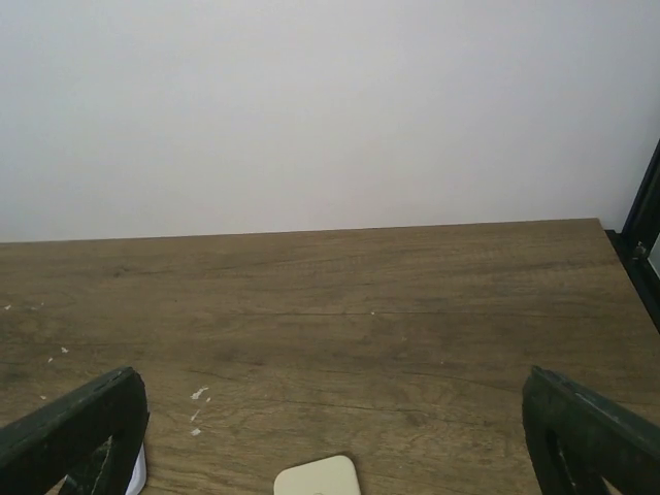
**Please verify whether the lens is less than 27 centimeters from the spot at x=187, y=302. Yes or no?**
No.

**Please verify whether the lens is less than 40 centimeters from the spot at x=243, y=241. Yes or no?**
No.

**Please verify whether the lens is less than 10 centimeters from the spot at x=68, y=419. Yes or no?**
Yes.

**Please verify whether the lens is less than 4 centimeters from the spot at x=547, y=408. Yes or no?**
No.

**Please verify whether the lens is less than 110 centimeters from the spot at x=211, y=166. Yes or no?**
Yes.

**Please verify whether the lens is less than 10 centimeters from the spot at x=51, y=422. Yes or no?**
Yes.

